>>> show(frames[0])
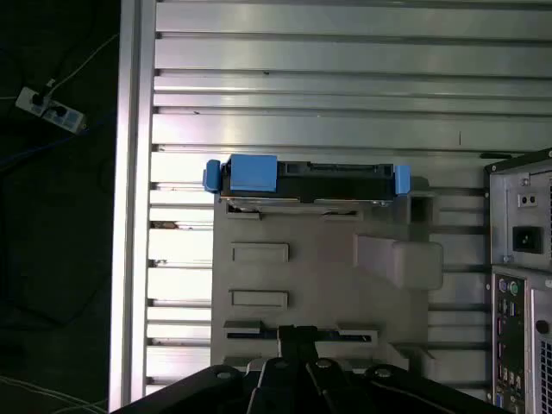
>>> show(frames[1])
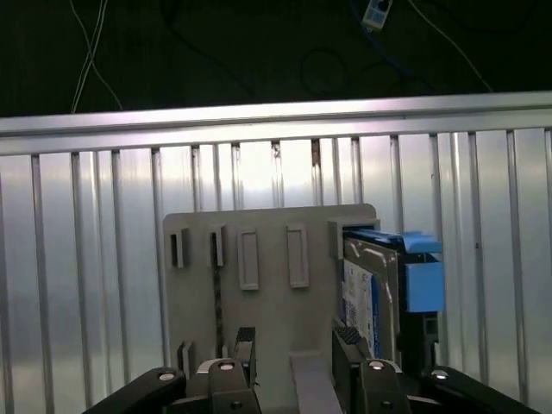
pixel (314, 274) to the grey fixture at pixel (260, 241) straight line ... 0.06 m.
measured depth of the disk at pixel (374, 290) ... 0.22 m.
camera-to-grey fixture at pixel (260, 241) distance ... 0.33 m.
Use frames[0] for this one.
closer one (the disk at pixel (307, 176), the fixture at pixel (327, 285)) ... The disk.
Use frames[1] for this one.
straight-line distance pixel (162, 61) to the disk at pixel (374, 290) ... 1.19 m.
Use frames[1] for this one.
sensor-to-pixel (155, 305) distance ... 0.34 m.
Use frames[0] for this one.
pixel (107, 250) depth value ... 1.18 m.
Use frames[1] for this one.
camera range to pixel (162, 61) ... 1.17 m.
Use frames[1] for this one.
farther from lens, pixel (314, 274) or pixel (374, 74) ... Pixel (374, 74).
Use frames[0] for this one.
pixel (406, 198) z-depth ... 0.31 m.
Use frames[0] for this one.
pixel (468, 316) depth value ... 0.35 m.
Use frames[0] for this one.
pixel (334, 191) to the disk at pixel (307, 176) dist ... 0.02 m.
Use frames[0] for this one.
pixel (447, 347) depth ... 0.35 m.
